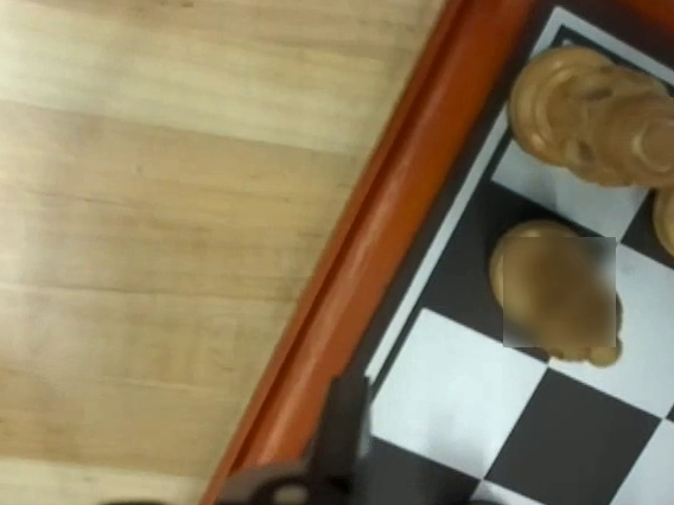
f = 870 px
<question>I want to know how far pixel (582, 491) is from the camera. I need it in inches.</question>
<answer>Estimated at 9.7 in.</answer>
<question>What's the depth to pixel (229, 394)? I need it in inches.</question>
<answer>Close to 10.4 in.</answer>
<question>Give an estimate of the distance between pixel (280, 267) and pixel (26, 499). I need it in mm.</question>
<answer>Approximately 108 mm.</answer>
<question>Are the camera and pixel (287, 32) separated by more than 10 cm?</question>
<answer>yes</answer>
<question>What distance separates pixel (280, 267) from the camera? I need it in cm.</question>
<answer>Looks like 25.6 cm.</answer>
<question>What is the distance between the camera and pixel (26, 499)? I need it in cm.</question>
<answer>Pixel (26, 499) sits about 27.5 cm away.</answer>
